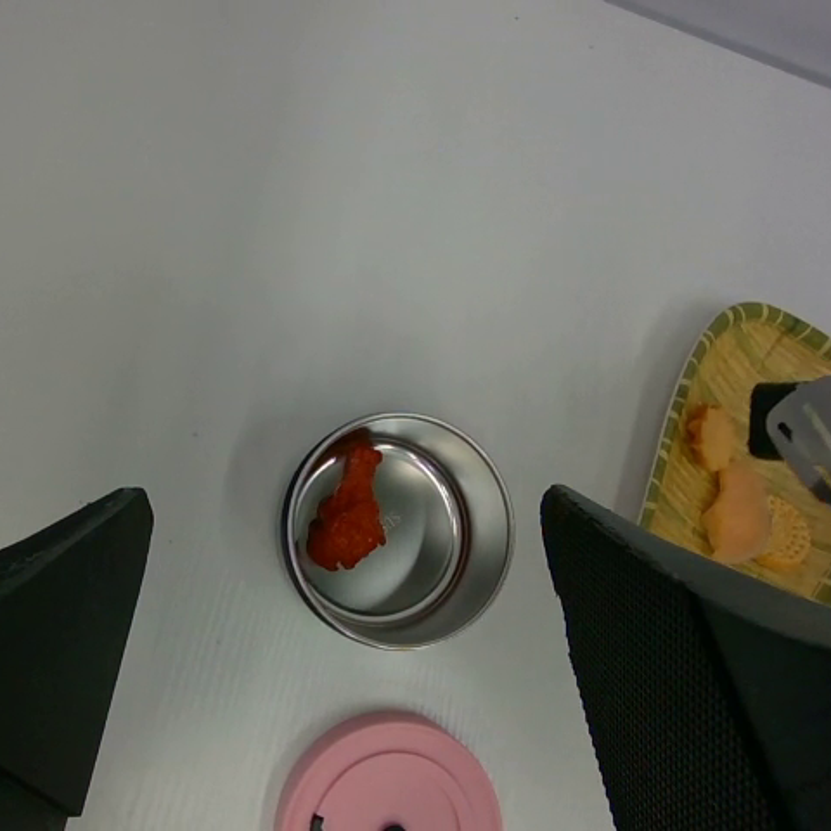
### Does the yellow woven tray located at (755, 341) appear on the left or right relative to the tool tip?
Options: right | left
right

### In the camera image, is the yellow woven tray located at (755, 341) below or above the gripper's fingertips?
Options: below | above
above

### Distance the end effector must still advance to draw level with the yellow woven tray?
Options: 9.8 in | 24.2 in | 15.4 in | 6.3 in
9.8 in

